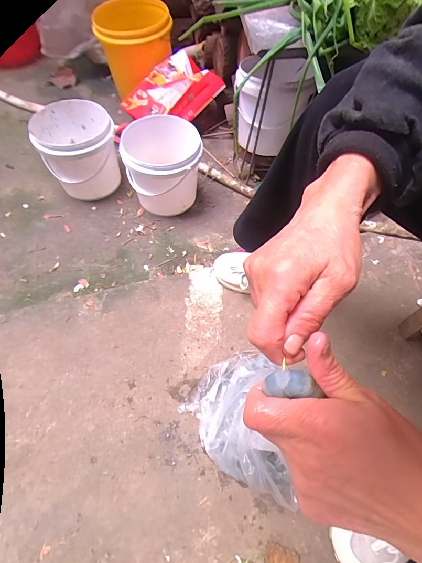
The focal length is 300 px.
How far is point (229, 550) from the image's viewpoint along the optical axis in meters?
0.509

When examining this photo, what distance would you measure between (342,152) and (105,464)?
0.622 m

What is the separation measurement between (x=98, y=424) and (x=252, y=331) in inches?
20.67

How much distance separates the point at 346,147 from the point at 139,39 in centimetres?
91.9

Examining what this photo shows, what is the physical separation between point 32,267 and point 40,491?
512 mm

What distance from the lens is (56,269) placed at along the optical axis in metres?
0.803

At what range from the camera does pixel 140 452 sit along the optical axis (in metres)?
0.574

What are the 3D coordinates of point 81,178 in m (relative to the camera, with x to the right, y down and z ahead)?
(-0.345, -0.275, 0.808)

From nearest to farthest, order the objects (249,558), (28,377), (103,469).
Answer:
(249,558), (103,469), (28,377)

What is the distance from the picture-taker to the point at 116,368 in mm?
647

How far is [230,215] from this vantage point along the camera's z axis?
2.989 feet

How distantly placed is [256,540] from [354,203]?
57.6cm

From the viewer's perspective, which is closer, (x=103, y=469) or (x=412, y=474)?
(x=412, y=474)

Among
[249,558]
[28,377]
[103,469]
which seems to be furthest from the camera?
[28,377]

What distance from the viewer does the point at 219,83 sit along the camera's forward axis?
95.6 centimetres

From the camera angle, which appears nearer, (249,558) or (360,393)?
(360,393)

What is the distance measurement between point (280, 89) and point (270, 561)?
944 millimetres

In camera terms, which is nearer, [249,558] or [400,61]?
[400,61]

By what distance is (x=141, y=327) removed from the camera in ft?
2.274

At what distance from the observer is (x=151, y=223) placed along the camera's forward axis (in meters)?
0.886

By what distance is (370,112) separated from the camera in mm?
225

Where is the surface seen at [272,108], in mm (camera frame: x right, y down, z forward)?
(156, -436, 762)

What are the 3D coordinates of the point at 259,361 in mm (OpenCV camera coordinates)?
(103, 170, 647)
